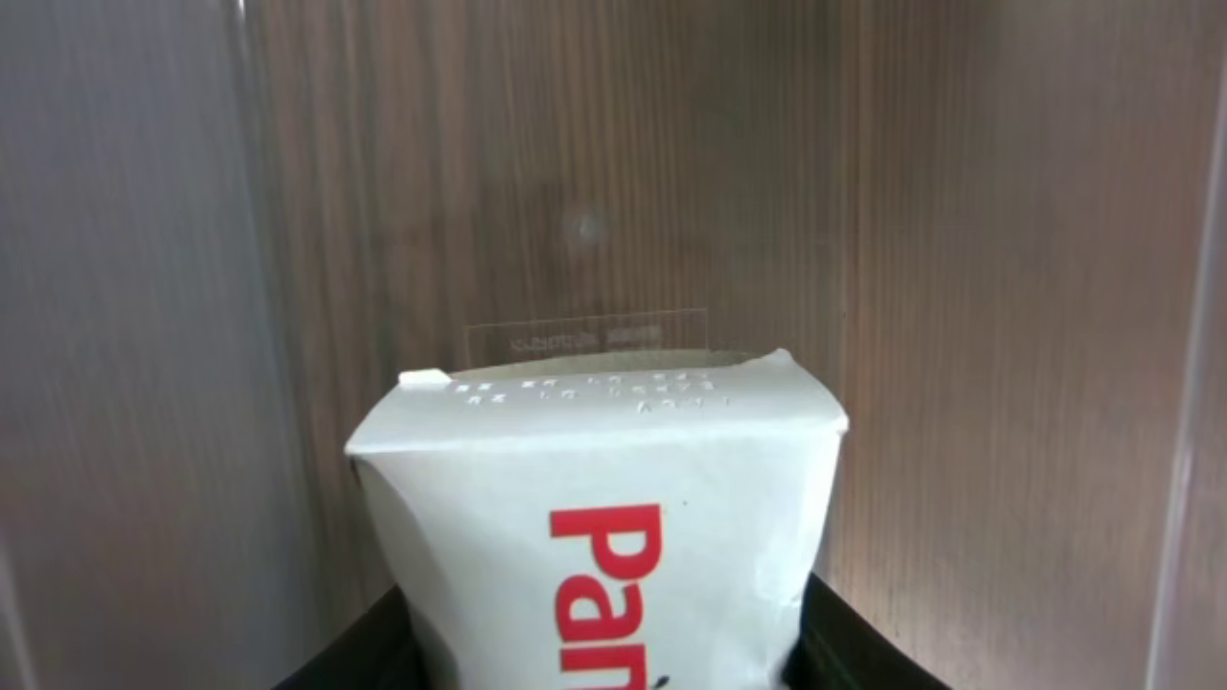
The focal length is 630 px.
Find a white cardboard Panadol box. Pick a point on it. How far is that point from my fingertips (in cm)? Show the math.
Where the fingertips would meet: at (608, 566), depth ≈ 9.5 cm
White cardboard Panadol box: at (599, 487), depth ≈ 6.6 cm
Forward = object depth - fingertip depth = 6.6 - 9.5 = -2.9 cm
Right of the fingertips ≈ -0.1 cm
Down from the fingertips ≈ -1.9 cm
Total distance = √(forward² + right² + down²) = √((-2.9)² + (-0.1)² + (-1.9)²) = 3.5 cm
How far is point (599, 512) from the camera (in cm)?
6.7
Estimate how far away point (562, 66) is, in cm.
11.7
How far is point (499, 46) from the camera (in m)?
0.115
